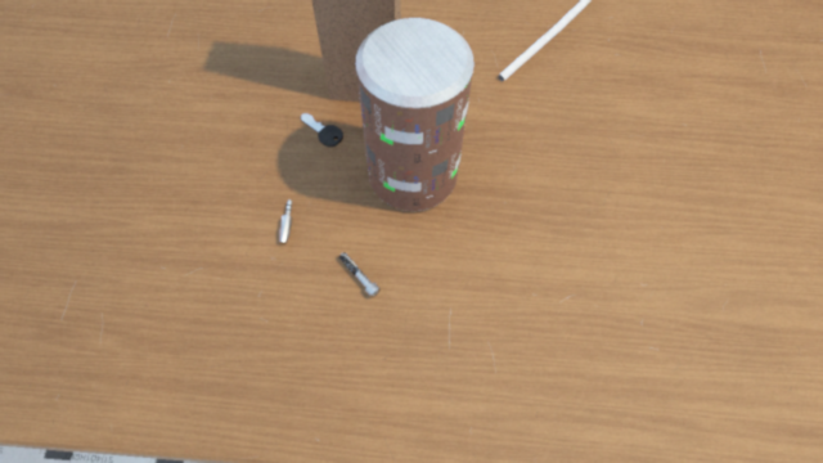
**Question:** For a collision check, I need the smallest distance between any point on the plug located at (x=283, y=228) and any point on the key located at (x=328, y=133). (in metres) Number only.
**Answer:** 0.05

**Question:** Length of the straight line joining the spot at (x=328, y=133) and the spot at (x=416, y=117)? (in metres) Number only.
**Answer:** 0.14

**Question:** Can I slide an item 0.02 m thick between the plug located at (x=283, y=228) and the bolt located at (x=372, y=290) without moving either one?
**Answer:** Yep

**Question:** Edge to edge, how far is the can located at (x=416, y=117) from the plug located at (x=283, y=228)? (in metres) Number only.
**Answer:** 0.06

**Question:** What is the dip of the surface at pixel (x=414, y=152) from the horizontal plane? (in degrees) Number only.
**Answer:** 90

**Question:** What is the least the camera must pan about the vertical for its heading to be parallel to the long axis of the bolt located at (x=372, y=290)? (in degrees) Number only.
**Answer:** 41

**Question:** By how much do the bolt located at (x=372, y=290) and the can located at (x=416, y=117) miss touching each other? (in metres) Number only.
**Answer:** 0.05

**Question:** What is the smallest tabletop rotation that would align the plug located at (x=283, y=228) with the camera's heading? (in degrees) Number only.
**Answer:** 2

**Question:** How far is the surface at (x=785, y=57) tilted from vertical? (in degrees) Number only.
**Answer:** 90

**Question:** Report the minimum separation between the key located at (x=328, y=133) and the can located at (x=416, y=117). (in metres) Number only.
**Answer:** 0.03

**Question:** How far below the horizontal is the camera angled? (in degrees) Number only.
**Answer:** 63

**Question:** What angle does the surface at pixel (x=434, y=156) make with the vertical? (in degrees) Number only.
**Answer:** 0

